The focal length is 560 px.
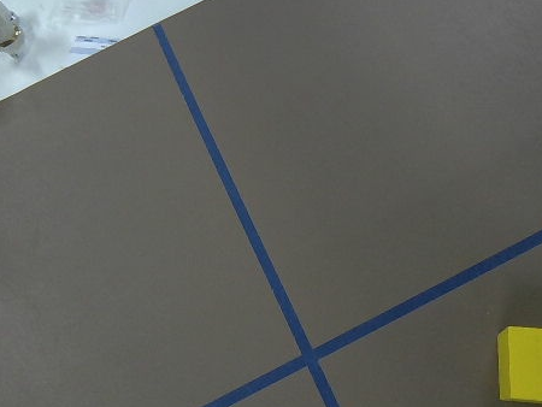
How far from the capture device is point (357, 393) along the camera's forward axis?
1.513 ft

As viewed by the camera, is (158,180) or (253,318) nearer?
(253,318)

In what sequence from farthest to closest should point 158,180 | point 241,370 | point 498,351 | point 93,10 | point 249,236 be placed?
1. point 93,10
2. point 158,180
3. point 249,236
4. point 241,370
5. point 498,351

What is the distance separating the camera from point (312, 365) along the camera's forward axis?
476 millimetres

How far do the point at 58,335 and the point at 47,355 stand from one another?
20mm

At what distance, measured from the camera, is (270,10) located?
609 millimetres

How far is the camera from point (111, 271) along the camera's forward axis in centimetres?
54.3

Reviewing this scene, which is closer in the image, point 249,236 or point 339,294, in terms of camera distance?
point 339,294

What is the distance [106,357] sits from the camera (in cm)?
51.6

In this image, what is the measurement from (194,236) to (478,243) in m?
0.261

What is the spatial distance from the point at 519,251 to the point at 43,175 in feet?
1.548

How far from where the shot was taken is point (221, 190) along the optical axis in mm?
548

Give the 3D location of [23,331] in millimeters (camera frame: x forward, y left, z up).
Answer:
(541, 232, -120)

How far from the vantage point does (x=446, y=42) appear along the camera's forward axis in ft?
1.810

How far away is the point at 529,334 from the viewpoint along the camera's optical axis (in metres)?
0.402

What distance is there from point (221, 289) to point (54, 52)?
1.496 feet

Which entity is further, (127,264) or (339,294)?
(127,264)

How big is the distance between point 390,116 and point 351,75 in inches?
2.45

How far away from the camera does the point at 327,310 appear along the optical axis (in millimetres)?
489

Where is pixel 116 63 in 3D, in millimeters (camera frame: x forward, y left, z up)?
(626, 171, 155)

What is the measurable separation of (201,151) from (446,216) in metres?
0.247

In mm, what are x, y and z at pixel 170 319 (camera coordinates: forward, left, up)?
(515, 91, -105)

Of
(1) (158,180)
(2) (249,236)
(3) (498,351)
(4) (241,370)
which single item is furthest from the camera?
(1) (158,180)
